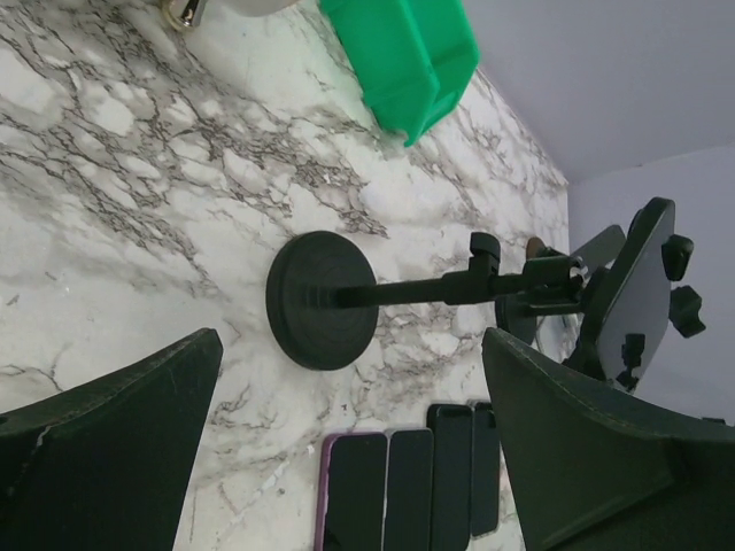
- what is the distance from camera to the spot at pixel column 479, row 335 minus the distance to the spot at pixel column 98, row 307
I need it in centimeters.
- Approximately 32.2 cm.
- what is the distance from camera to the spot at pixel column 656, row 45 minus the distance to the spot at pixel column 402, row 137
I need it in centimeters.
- Approximately 12.2 cm.
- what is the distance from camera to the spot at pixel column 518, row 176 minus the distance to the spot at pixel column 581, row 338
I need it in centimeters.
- Approximately 55.3 cm.
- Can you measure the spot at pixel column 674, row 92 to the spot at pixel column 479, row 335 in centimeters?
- Approximately 50.2 cm.
